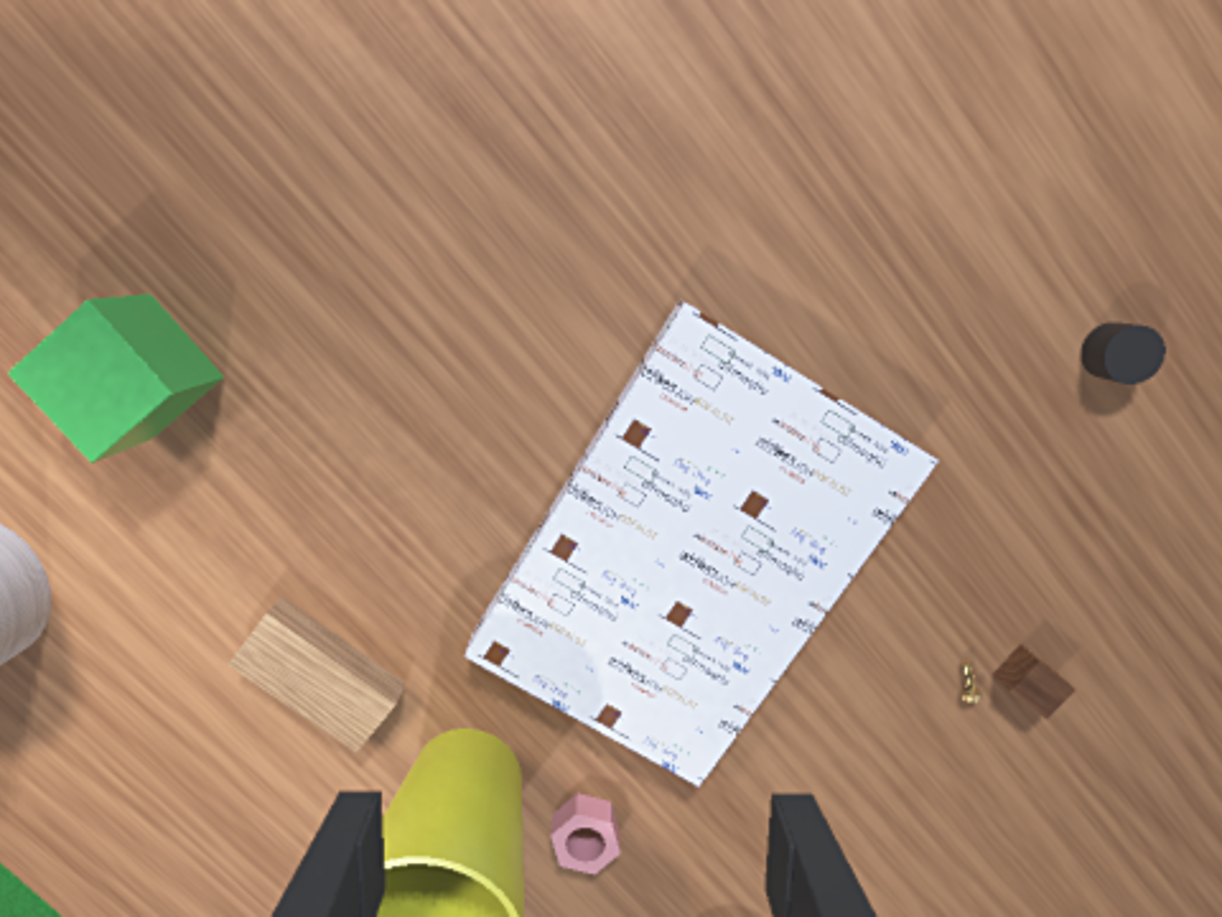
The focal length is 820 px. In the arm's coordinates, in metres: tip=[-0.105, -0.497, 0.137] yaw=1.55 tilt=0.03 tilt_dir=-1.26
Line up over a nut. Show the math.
Nut: pixel (586, 846)
Going straight down, the gripper lands at: (591, 507)
Error right in the image ≈ -0.001 m
Error up in the image ≈ -0.193 m
Image right, in the arm's axes = (cos(yaw), sin(yaw)) = (cos(1.55), sin(1.55)) = (0.021, 1.000)
Image up, in the arm's axes = (-sin(yaw), cos(yaw)) = (-1.000, 0.021)
Move = error right × image right + error up × image up = -0.001 × (0.021, 1.000) + (-0.193) × (-1.000, 0.021) = (0.193, -0.005) m
Goal = tip + move = (-0.105, -0.497) + (0.193, -0.005) = (0.088, -0.502) m
Length of the move = √(0.193² + (-0.005)²) = 0.193 m
Lined up already (within 0.02 m)? 0.193 ≥ 0.02, so no
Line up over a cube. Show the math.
Cube: pixel (115, 373)
Going straight down, the gripper lands at: (591, 507)
Error right in the image ≈ -0.194 m
Error up in the image ≈ 0.061 m
Image right, in the arm's axes = (cos(yaw), sin(yaw)) = (cos(1.55), sin(1.55)) = (0.021, 1.000)
Image up, in the arm's axes = (-sin(yaw), cos(yaw)) = (-1.000, 0.021)
Move = error right × image right + error up × image up = -0.194 × (0.021, 1.000) + 0.061 × (-1.000, 0.021) = (-0.065, -0.193) m
Goal = tip + move = (-0.105, -0.497) + (-0.065, -0.193) = (-0.170, -0.690) m
Length of the move = √((-0.065)² + (-0.193)²) = 0.204 m
Lined up already (within 0.02 m)? 0.204 ≥ 0.02, so no
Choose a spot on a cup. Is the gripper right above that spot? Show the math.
Cup: pixel (459, 831)
Going straight down, the gripper lands at: (591, 507)
Error right in the image ≈ -0.052 m
Error up in the image ≈ -0.121 m
Image right, in the arm's axes = (cos(yaw), sin(yaw)) = (cos(1.55), sin(1.55)) = (0.021, 1.000)
Image up, in the arm's axes = (-sin(yaw), cos(yaw)) = (-1.000, 0.021)
Move = error right × image right + error up × image up = -0.052 × (0.021, 1.000) + (-0.121) × (-1.000, 0.021) = (0.120, -0.055) m
Goal = tip + move = (-0.105, -0.497) + (0.120, -0.055) = (0.015, -0.552) m
Length of the move = √(0.120² + (-0.055)²) = 0.132 m
Lined up (within 0.02 m)? 0.132 ≥ 0.02, so no
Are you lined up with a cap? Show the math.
Cap: pixel (1123, 352)
Going straight down, the gripper lands at: (591, 507)
Error right in the image ≈ 0.228 m
Error up in the image ≈ 0.070 m
Image right, in the arm's axes = (cos(yaw), sin(yaw)) = (cos(1.55), sin(1.55)) = (0.021, 1.000)
Image up, in the arm's axes = (-sin(yaw), cos(yaw)) = (-1.000, 0.021)
Move = error right × image right + error up × image up = 0.228 × (0.021, 1.000) + 0.070 × (-1.000, 0.021) = (-0.065, 0.229) m
Goal = tip + move = (-0.105, -0.497) + (-0.065, 0.229) = (-0.170, -0.268) m
Length of the move = √((-0.065)² + 0.229²) = 0.238 m
Lined up (within 0.02 m)? 0.238 ≥ 0.02, so no
